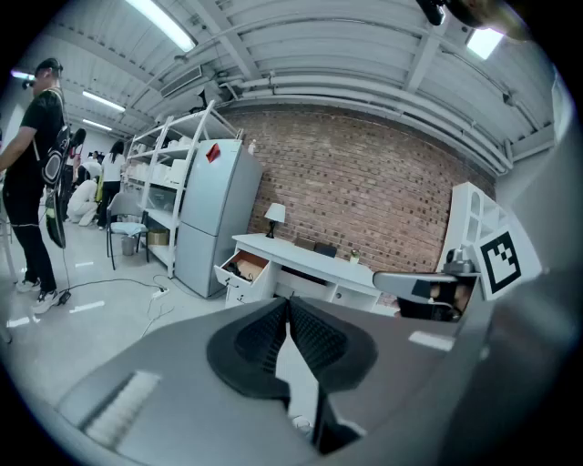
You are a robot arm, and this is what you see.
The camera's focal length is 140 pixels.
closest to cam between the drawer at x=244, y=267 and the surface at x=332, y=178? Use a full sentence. Of the drawer at x=244, y=267 and the surface at x=332, y=178, the shallower in depth is the drawer at x=244, y=267.
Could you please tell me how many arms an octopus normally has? Eight arms.
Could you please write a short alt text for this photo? A fisheye view past a black gripper shows a bright workshop with furniture along a wall and several people on the left.
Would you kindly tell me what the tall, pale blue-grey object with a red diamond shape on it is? A refrigerator.
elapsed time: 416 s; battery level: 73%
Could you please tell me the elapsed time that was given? The elapsed time given is 416 s.
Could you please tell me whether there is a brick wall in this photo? Yes, there is.
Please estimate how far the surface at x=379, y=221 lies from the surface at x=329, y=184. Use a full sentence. Measured point to point, the surface at x=379, y=221 and the surface at x=329, y=184 are 2.3 feet apart.
